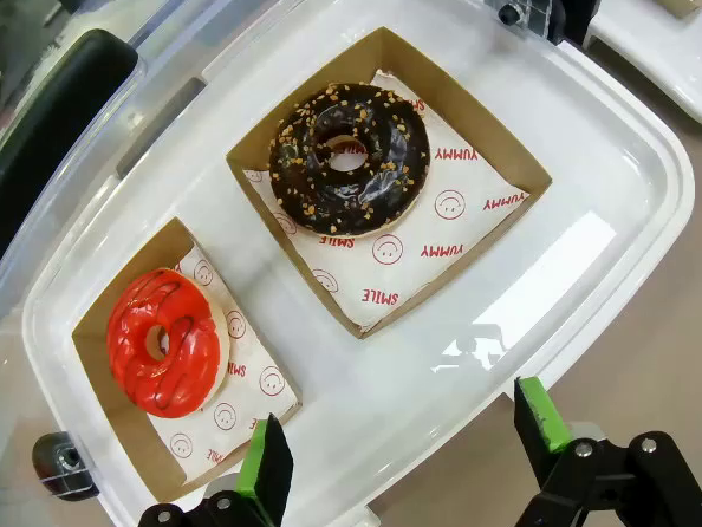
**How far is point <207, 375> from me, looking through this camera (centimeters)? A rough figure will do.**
The depth is 24 centimeters.

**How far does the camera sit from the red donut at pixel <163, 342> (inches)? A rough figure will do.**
The camera is 10 inches from the red donut at pixel <163, 342>.

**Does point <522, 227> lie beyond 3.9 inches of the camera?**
Yes

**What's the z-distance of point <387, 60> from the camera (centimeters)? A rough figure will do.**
25 centimeters from the camera.

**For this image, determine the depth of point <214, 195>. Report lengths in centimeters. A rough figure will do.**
It's roughly 28 centimeters from the lens.

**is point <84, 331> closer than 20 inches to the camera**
Yes

